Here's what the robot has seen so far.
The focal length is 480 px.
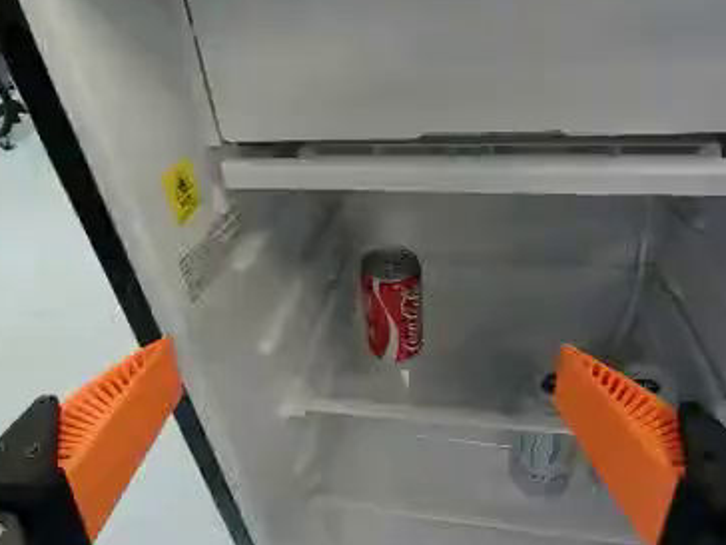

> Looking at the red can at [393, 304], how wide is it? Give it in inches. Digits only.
2.2
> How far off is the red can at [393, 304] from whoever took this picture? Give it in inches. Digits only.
17.5
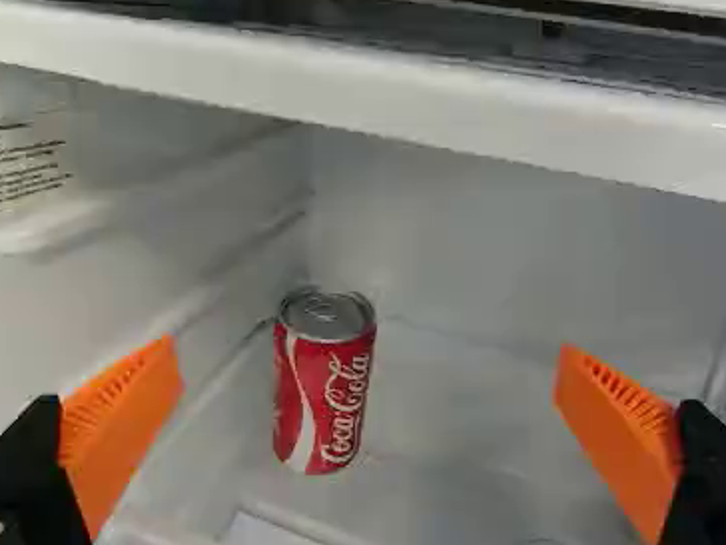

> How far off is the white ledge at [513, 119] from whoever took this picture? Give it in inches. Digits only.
4.2
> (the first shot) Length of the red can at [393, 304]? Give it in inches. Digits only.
4.3
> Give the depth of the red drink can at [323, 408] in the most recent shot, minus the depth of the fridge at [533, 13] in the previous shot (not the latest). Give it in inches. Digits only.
1.5
